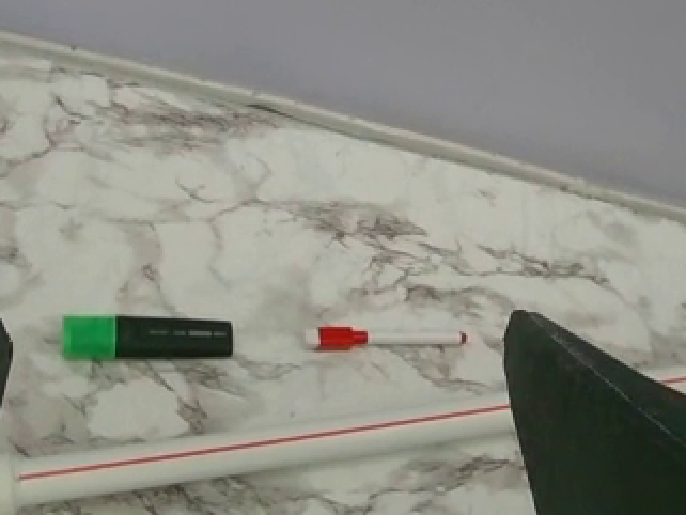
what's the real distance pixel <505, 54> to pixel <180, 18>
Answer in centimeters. roughly 23.3 centimeters
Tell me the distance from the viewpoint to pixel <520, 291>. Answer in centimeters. roughly 61.4 centimeters
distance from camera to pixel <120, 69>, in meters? roughly 0.623 meters
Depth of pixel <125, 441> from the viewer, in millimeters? roughly 489 millimeters
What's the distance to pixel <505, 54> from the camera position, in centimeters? roughly 59.0 centimeters
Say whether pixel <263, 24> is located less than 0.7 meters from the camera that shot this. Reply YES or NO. YES
